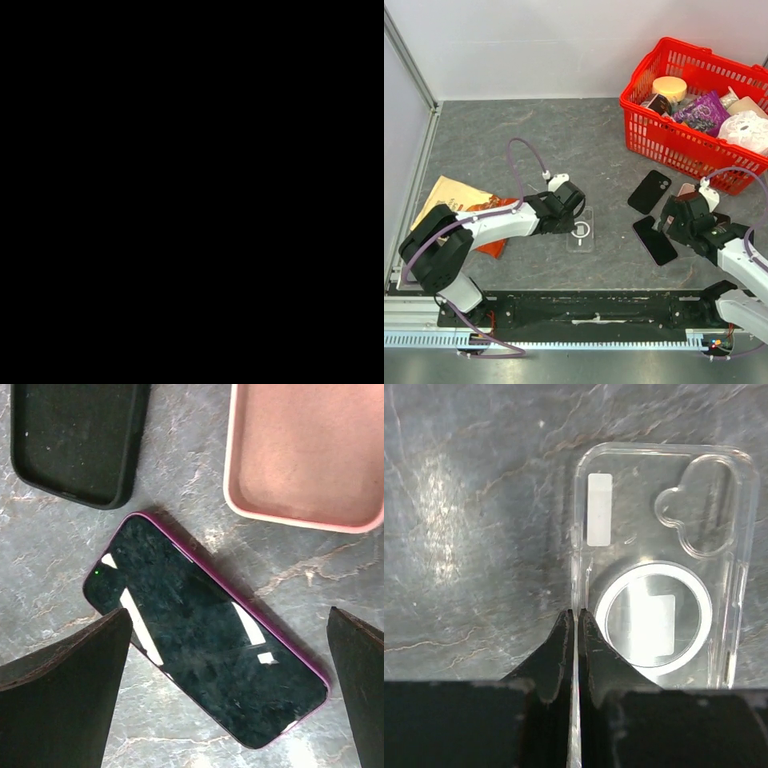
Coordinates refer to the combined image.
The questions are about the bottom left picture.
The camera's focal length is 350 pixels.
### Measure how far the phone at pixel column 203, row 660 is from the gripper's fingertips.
Around 6cm.

